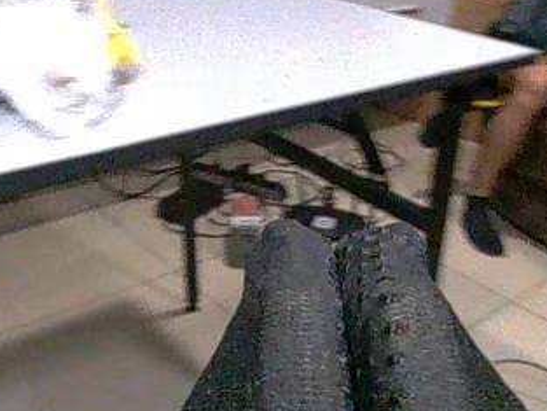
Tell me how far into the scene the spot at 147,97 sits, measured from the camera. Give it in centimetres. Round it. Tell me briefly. The spot at 147,97 is at a depth of 58 centimetres.
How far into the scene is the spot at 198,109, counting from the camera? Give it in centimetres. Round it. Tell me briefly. Looking through the camera, the spot at 198,109 is about 56 centimetres away.
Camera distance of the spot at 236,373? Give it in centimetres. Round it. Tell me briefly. The camera is separated from the spot at 236,373 by 7 centimetres.
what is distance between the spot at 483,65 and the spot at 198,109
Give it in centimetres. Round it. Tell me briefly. Taking depth into account, the spot at 483,65 and the spot at 198,109 are 35 centimetres apart.
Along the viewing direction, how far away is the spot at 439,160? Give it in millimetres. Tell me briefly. The depth of the spot at 439,160 is 859 millimetres.
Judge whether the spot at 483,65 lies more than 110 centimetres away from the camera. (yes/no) No.
